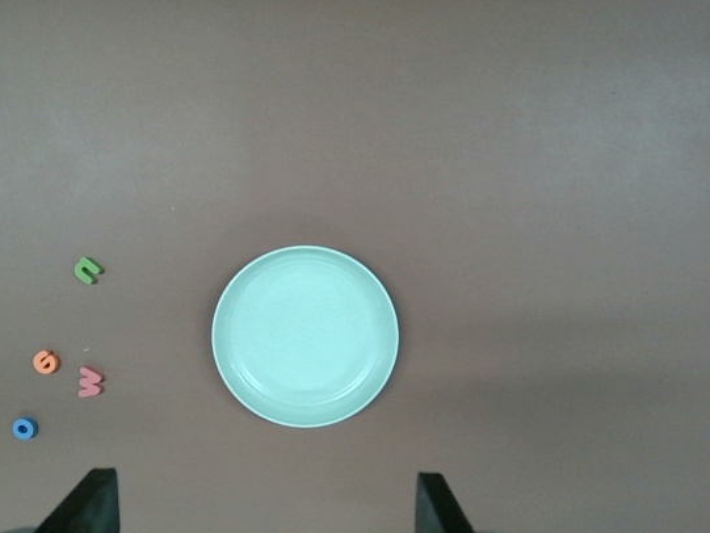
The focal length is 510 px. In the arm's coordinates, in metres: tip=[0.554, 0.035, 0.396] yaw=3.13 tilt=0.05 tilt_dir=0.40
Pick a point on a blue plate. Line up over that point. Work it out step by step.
Blue plate: at (306, 323)
Going straight down, the gripper lands at: (306, 305)
Offset right in the picture ≈ -0.001 m
Offset up in the picture ≈ -0.020 m
Picture right, in the arm's axes = (cos(yaw), sin(yaw)) = (cos(3.13), sin(3.13)) = (-1.000, 0.012)
Picture up, in the arm's axes = (-sin(yaw), cos(yaw)) = (-0.012, -1.000)
Move = offset right × picture right + offset up × picture up = -0.001 × (-1.000, 0.012) + (-0.020) × (-0.012, -1.000) = (0.001, 0.020) m
Goal = tip + move = (0.554, 0.035) + (0.001, 0.020) = (0.555, 0.055) m
Distance to move = √(0.001² + 0.020²) = 0.02002 m
Lined up before moving (within 0.02 m)? 0.02002 ≥ 0.02, so no
